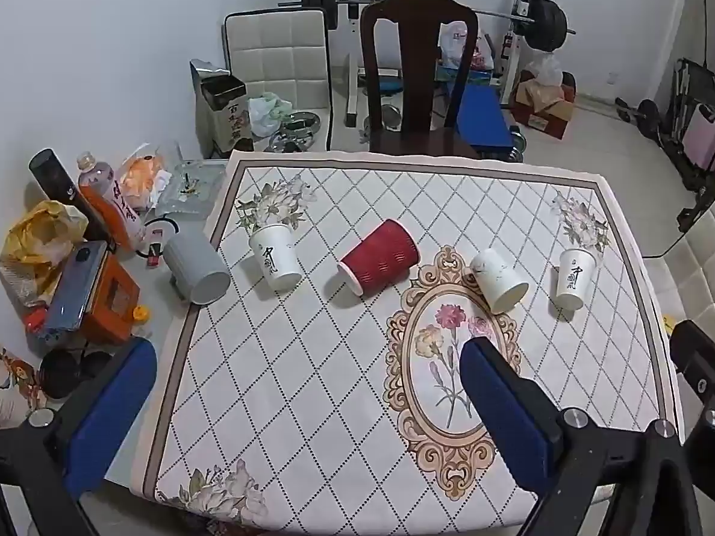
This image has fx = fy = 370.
If someone blew on the orange box located at x=105, y=299 from the side facing away from the middle of the photo, which way would it drift in the image, right or left?
Right
If the grey cup located at x=196, y=267 were nudged slightly to the left in the image, would the gap between it and the red ribbed cup located at x=379, y=258 in the photo shrink?
No
